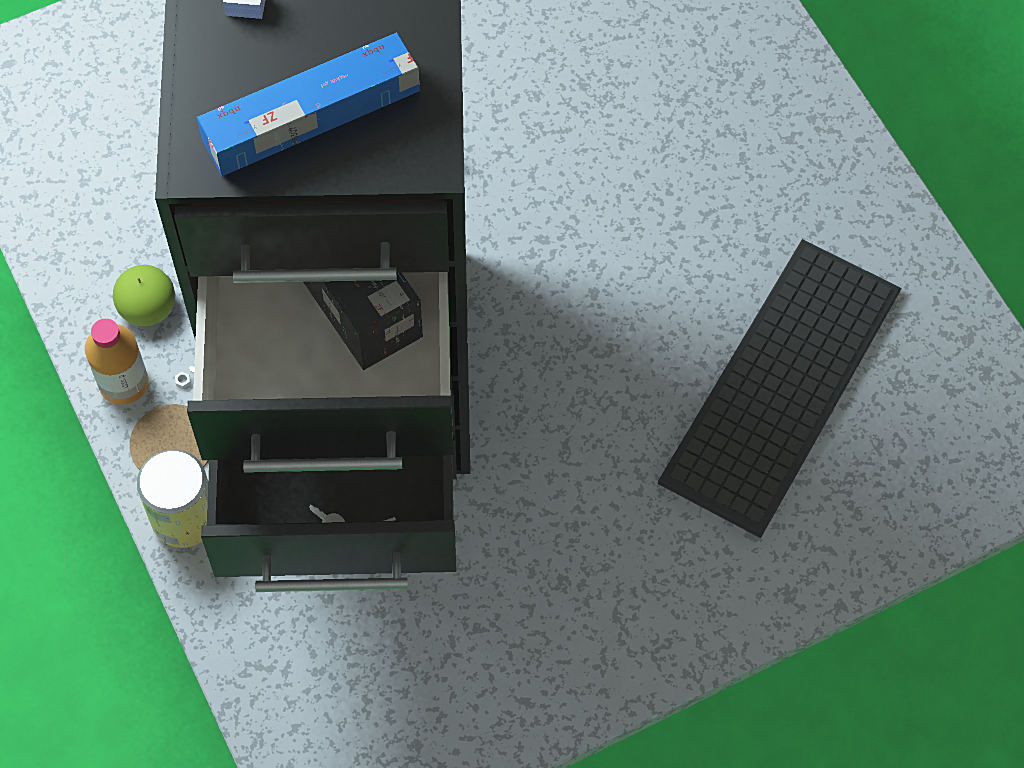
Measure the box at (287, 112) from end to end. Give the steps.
True size ≈ 19.4 cm
Edge pixels: (206, 147), (412, 59)
Apparent size = √((412 - 206)² + (147 - 59)²) = 224 px
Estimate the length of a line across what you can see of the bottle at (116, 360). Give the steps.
True size ≈ 5.4 cm
Edge pixels: (92, 369), (139, 352)
Apparent size = √((139 - 92)² + (369 - 352)²) = 50 px
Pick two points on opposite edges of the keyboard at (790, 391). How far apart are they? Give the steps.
True size ≈ 12.9 cm
Edge pixels: (731, 358), (830, 414)
Apparent size = √((830 - 731)² + (414 - 358)²) = 114 px
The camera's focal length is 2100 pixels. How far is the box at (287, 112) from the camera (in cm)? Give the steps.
Distance = focal length · true size / apparent size = 2100 · 19.4 / 224 = 181.9 cm
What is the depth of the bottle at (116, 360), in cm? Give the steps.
Distance = focal length · true size / apparent size = 2100 · 5.4 / 50 = 226.8 cm
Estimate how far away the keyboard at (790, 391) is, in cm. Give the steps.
Distance = focal length · true size / apparent size = 2100 · 12.9 / 114 = 237.6 cm
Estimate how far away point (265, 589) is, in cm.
196.5
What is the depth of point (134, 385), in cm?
236.0
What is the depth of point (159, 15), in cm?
261.8
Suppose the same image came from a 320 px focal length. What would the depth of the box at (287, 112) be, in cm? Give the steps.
Distance = focal length · true size / apparent size = 320 · 19.4 / 224 = 27.7 cm
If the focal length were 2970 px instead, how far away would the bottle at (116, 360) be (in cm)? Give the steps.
Distance = focal length · true size / apparent size = 2970 · 5.4 / 50 = 320.8 cm
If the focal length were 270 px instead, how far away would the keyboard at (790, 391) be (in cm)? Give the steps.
Distance = focal length · true size / apparent size = 270 · 12.9 / 114 = 30.6 cm
